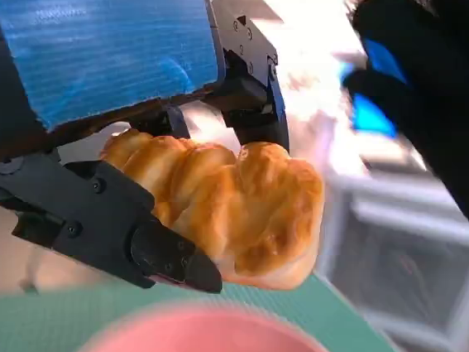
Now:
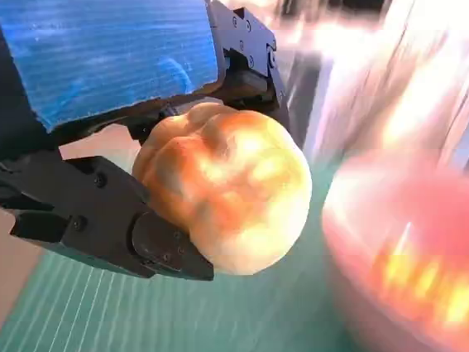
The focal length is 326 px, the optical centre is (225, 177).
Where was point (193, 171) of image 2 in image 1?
moved
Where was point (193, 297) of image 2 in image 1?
out of view
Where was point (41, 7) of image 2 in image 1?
on the gripper
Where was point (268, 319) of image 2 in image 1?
out of view
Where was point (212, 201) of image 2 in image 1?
moved
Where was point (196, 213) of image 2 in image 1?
moved
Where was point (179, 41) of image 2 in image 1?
moved
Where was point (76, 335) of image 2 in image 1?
out of view
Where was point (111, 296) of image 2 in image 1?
out of view
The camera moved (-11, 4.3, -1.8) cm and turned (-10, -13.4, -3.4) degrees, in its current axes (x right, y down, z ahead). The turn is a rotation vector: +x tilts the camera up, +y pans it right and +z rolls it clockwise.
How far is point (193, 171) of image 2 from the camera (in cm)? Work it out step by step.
Match in image 1: it moved, so can't triangulate
Depth ≈ 10.6 cm
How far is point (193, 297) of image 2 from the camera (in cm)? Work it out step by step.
Match in image 1: out of view, so can't triangulate
Depth ≈ 29.5 cm
